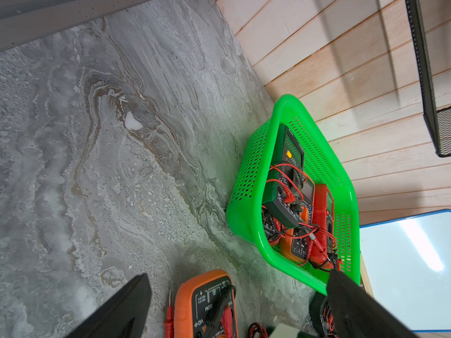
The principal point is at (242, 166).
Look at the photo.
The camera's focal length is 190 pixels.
Describe the orange multimeter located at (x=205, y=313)'s position with the gripper's fingertips as the reference point: three values x, y, z in meters, camera axes x right, y down, z forward. -> (-0.036, 0.091, 0.108)
